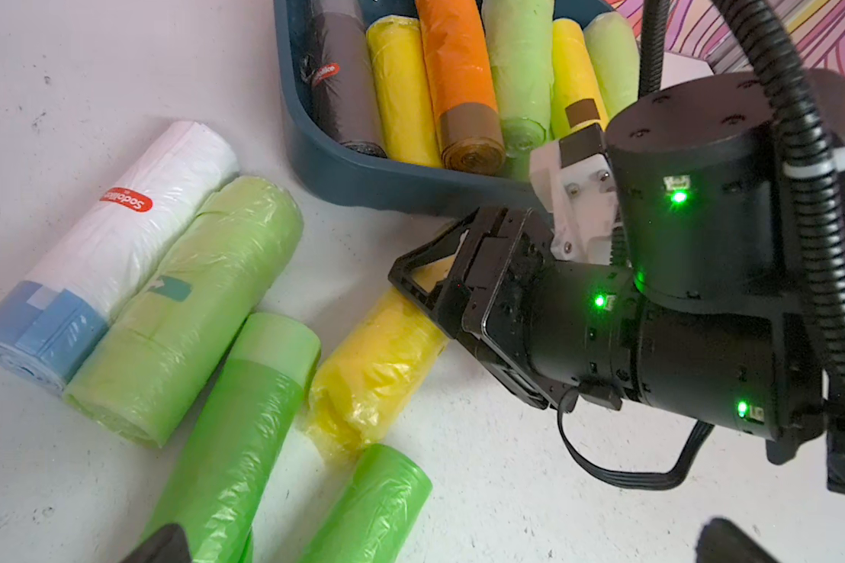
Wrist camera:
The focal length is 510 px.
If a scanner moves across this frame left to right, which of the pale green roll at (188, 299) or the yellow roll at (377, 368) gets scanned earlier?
the pale green roll
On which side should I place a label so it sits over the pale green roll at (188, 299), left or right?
left
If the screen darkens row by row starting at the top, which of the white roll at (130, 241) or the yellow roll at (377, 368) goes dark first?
the white roll
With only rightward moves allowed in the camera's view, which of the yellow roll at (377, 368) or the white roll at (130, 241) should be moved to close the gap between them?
the white roll
